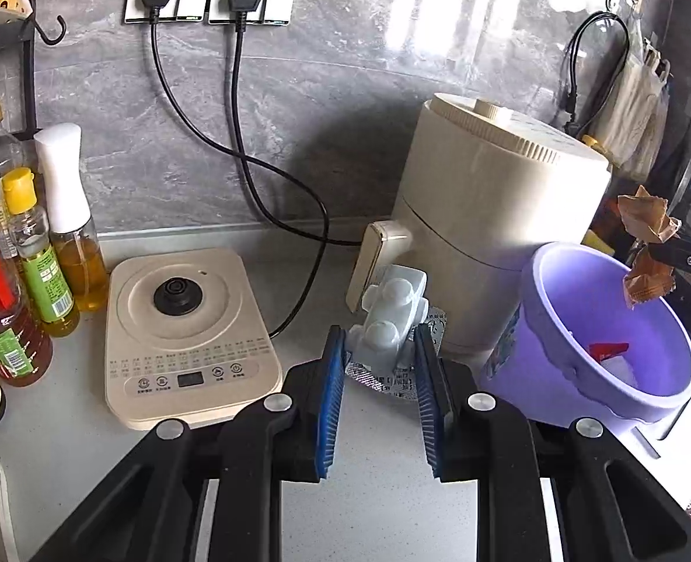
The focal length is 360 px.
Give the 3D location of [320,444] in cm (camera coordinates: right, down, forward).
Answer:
(-0.6, 3.7, 7.6)

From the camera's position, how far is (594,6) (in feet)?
1.240

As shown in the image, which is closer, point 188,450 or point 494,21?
point 188,450

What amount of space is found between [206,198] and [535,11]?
21.59 inches

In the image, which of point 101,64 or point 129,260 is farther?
point 129,260

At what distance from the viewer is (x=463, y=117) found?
29.9 cm

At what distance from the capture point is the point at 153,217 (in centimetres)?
40.8

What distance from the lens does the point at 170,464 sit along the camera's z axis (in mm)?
59

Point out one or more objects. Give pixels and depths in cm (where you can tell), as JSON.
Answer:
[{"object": "basin", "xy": [552, 292]}, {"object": "red scrap", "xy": [611, 350], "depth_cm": 29.1}, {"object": "silver blister pack", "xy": [383, 382], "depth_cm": 12.4}]

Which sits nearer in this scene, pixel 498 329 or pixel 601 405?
pixel 601 405

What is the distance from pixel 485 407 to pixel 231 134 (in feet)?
1.308

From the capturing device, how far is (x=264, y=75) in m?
0.346

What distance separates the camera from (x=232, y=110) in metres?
0.353

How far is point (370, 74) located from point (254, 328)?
322mm

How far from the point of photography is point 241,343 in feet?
1.134

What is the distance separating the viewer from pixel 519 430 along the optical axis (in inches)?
2.53

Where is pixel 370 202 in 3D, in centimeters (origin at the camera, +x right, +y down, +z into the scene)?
(3.5, -11.3, 51.0)

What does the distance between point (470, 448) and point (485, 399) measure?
0.045ft
